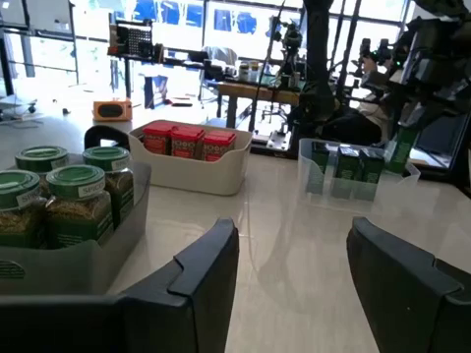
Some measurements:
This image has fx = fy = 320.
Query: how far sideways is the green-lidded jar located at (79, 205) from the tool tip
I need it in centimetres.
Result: left 17.9
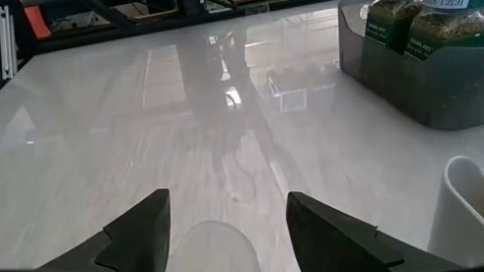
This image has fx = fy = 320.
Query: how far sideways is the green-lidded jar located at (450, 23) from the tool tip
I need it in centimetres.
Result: right 20.4
